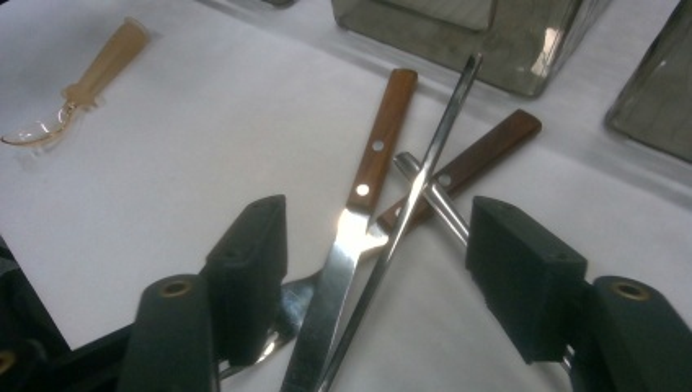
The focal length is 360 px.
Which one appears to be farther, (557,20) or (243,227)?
(557,20)

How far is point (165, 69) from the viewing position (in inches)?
10.36

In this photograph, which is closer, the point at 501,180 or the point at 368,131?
the point at 501,180

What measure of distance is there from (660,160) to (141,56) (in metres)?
0.342

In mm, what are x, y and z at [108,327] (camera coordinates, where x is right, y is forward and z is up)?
(-113, 168, -62)

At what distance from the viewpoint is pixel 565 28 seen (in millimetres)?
160

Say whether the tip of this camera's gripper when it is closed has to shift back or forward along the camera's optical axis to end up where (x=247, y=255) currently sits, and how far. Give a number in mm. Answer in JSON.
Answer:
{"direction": "back", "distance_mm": 40}

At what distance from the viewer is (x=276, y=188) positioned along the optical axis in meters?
0.193

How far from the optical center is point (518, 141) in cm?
17.5

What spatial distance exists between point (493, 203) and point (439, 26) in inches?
5.51

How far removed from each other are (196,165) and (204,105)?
0.050 meters

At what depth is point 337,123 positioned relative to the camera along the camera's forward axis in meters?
0.211

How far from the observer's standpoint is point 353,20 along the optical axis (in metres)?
0.239

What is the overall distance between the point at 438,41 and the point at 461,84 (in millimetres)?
37

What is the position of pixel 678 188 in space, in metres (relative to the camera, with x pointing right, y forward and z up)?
(0.152, 0.160, 0.004)

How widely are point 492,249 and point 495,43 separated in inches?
5.35

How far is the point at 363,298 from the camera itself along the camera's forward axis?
154 millimetres

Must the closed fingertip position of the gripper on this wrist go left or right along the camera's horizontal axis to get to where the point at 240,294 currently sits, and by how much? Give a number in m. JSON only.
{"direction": "left", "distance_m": 0.030}

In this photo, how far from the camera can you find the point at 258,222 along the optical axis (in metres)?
0.086

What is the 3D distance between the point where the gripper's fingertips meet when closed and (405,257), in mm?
58

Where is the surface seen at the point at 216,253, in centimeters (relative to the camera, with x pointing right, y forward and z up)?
(-2.7, 7.4, -1.2)

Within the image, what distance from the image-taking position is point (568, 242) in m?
0.155

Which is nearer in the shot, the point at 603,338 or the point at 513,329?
the point at 603,338

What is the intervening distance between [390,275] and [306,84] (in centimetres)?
13.8

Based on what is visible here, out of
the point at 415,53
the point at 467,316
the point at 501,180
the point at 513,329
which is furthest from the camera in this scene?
the point at 415,53

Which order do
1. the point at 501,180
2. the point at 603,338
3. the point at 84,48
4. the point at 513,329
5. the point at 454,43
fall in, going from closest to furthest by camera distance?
the point at 603,338
the point at 513,329
the point at 501,180
the point at 454,43
the point at 84,48

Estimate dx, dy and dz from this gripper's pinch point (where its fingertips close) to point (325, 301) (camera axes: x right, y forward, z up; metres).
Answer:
(-0.017, 0.038, -0.036)
